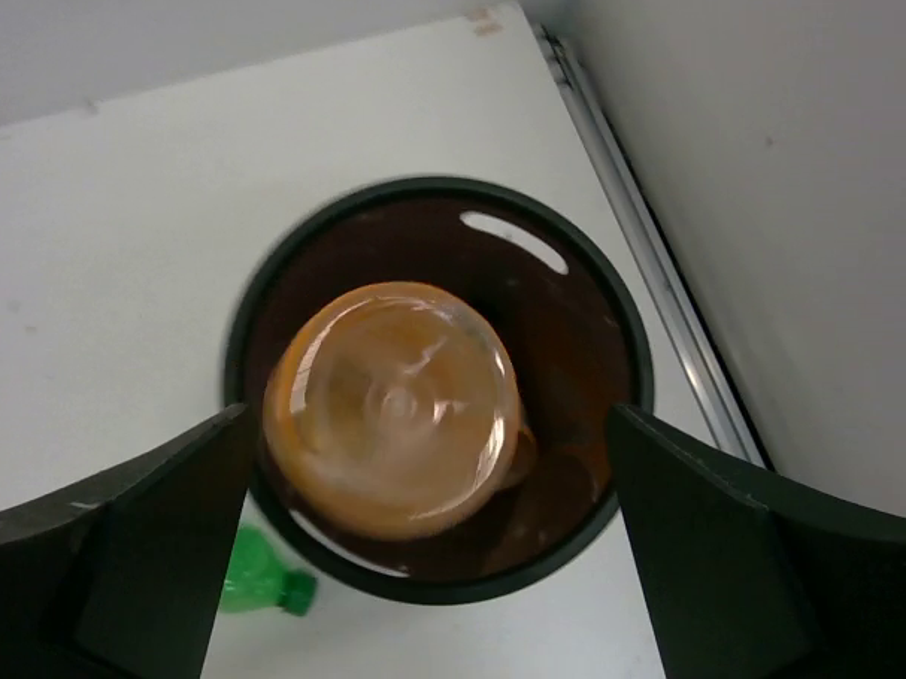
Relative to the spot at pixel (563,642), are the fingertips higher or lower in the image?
higher
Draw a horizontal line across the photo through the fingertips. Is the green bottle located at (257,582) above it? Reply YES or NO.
NO
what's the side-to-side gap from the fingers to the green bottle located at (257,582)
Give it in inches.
left 5.0 in
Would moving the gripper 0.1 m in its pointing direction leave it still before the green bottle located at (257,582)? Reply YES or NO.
NO
